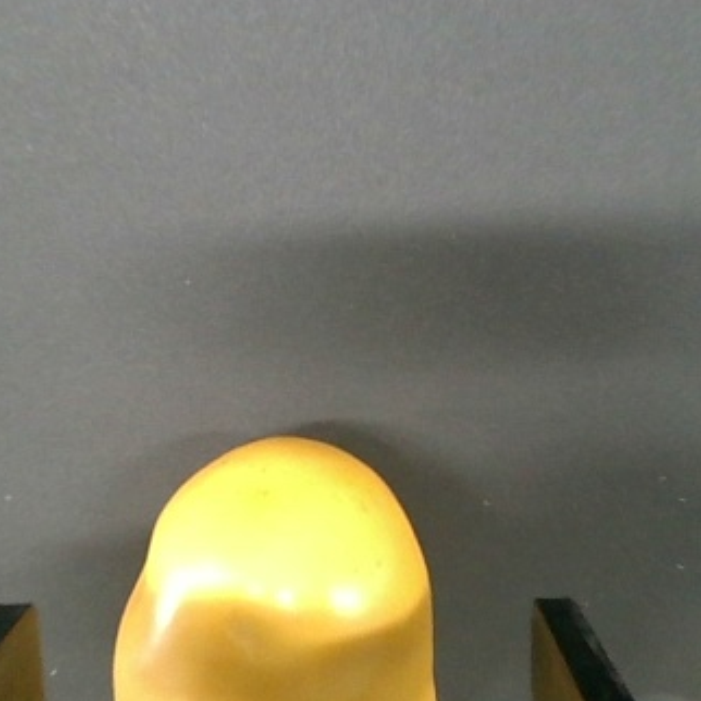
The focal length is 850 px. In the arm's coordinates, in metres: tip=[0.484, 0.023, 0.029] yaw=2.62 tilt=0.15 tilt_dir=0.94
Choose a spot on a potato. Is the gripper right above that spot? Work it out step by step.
Potato: pixel (275, 645)
Spot straight below the gripper: (289, 657)
Offset right in the image: about -0.001 m
Offset up in the image: about 0.012 m
Image right, in the arm's axes = (cos(yaw), sin(yaw)) = (cos(2.62), sin(2.62)) = (-0.867, 0.498)
Image up, in the arm's axes = (-sin(yaw), cos(yaw)) = (-0.498, -0.867)
Move = offset right * image right + offset up * image up = -0.001 * (-0.867, 0.498) + 0.012 * (-0.498, -0.867) = (-0.005, -0.011) m
Goal = tip + move = (0.484, 0.023) + (-0.005, -0.011) = (0.479, 0.012) m
Distance to move = sqrt((-0.005)^2 + (-0.011)^2) = 0.012 m
Lined up (within 0.02 m)? 0.012 < 0.02, so yes
